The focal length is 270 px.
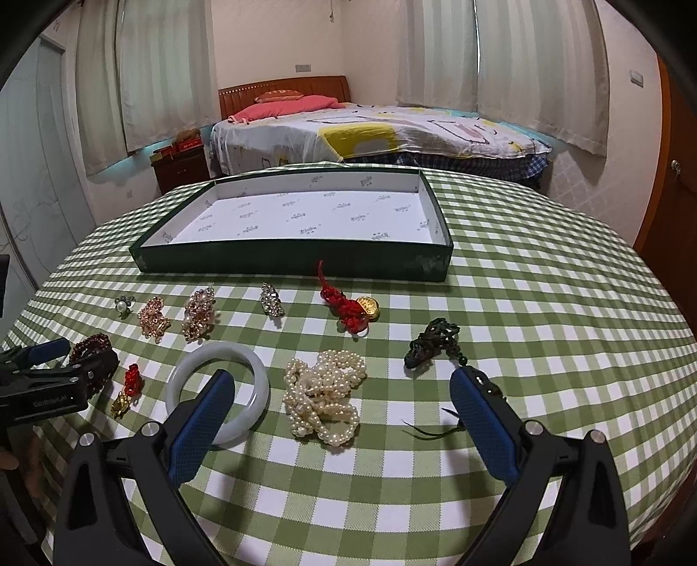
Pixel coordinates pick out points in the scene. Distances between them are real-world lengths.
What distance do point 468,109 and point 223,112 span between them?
79.36 inches

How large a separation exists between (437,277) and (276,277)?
0.133 metres

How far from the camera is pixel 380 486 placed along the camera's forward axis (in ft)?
0.331

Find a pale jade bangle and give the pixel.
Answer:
(260, 392)

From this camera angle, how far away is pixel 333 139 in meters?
0.545

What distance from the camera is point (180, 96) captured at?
1.483 m

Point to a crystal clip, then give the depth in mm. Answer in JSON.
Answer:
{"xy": [272, 298], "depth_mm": 190}

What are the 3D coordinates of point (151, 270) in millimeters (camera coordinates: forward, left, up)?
(247, 213, 32)

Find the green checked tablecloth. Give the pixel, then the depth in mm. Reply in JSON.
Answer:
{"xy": [545, 327], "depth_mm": 160}

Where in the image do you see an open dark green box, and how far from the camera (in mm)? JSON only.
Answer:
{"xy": [301, 227], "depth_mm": 288}

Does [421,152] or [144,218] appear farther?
[421,152]

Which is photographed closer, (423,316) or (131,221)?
(423,316)

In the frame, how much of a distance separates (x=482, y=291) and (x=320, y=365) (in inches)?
5.62

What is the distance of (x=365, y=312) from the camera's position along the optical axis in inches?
6.96

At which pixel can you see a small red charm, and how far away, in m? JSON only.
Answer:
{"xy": [131, 383], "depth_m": 0.135}

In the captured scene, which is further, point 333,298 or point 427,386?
point 333,298

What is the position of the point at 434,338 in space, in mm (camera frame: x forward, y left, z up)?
(155, -58, -24)

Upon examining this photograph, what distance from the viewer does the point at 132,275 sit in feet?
0.834

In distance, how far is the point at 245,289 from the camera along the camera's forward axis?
0.704 feet

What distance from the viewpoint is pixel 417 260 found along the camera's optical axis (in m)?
0.190

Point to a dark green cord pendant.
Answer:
[429,342]

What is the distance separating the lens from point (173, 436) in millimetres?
63

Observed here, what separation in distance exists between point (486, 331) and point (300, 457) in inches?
5.63
